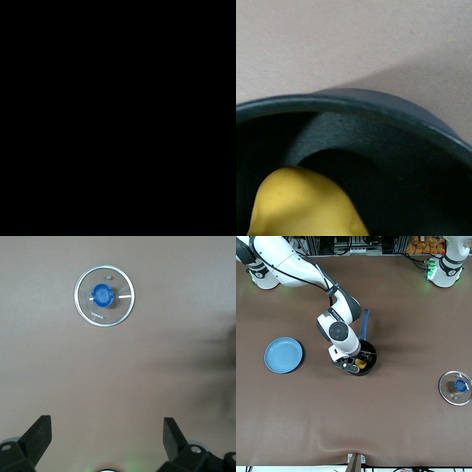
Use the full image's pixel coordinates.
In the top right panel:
1. Let me know the depth of the spot at pixel 427,111.
From the lens, the spot at pixel 427,111 is about 0.180 meters away.
2. Let me know the depth of the spot at pixel 446,169.
From the lens, the spot at pixel 446,169 is about 0.179 meters away.
3. Let me know the depth of the spot at pixel 467,152.
From the lens, the spot at pixel 467,152 is about 0.113 meters away.
4. Let me know the depth of the spot at pixel 453,166.
From the lens, the spot at pixel 453,166 is about 0.178 meters away.
5. Let me know the depth of the spot at pixel 411,11.
From the lens, the spot at pixel 411,11 is about 0.176 meters away.
